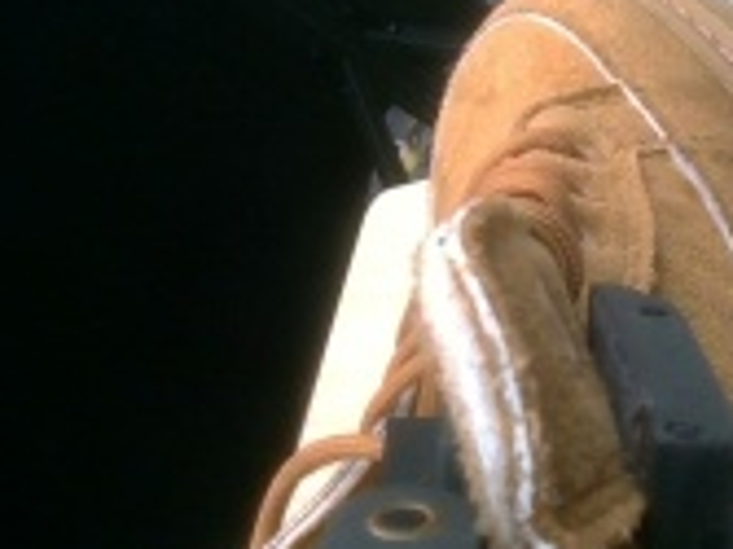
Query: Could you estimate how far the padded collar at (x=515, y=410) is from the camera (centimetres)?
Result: 7.9 centimetres
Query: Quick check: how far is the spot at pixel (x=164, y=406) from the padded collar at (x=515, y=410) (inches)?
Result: 53.2 inches
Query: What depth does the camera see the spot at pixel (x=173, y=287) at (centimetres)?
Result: 141.0 centimetres
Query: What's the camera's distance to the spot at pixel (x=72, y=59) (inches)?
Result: 53.3 inches
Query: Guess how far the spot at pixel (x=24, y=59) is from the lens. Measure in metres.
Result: 1.315 metres
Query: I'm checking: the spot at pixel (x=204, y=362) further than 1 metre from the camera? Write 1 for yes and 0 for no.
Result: 1
